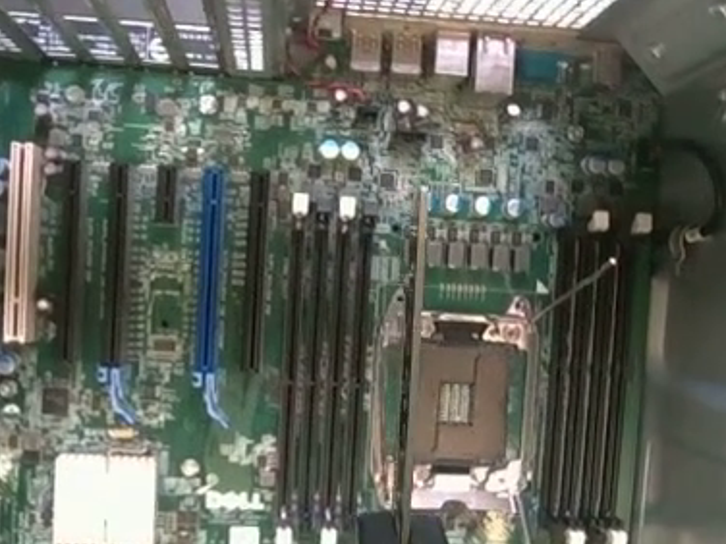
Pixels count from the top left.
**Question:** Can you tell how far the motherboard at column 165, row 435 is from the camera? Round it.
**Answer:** 13 in from the camera.

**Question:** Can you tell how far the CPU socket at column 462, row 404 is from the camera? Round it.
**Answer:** 14 in from the camera.

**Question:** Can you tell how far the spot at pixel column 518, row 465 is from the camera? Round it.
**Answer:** 14 in from the camera.

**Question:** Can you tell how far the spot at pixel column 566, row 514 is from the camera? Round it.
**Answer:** 14 in from the camera.

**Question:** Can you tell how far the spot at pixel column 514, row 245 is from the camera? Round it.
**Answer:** 14 in from the camera.

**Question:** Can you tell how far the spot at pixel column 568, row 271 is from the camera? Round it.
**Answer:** 14 in from the camera.

